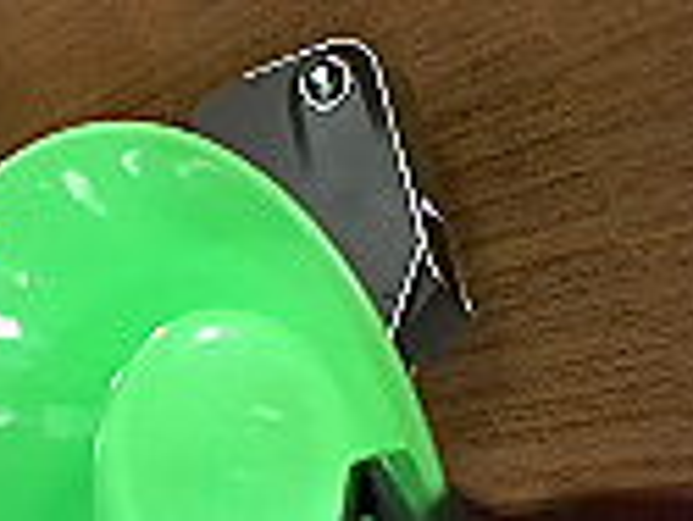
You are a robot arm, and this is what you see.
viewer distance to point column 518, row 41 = 0.75 m.
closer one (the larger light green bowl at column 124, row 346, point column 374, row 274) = The larger light green bowl at column 124, row 346.
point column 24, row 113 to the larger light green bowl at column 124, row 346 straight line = 1.22 m.
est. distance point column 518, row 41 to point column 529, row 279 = 0.35 m.
